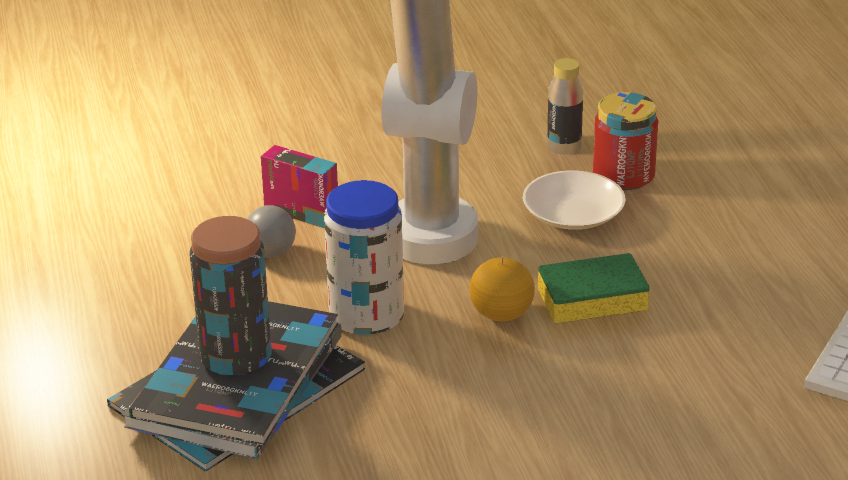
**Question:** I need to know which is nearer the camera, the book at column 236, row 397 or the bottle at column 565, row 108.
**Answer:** book

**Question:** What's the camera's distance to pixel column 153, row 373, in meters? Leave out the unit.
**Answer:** 1.99

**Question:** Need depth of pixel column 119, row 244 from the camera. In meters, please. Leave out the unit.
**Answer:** 2.21

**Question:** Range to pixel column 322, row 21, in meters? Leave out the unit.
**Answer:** 2.66

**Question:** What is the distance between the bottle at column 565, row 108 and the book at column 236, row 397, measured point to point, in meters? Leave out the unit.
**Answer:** 0.63

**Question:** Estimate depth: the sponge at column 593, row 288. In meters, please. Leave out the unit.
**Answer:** 2.07

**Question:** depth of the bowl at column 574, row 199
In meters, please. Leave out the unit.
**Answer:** 2.27

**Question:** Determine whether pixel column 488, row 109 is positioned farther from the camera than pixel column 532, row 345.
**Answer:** yes

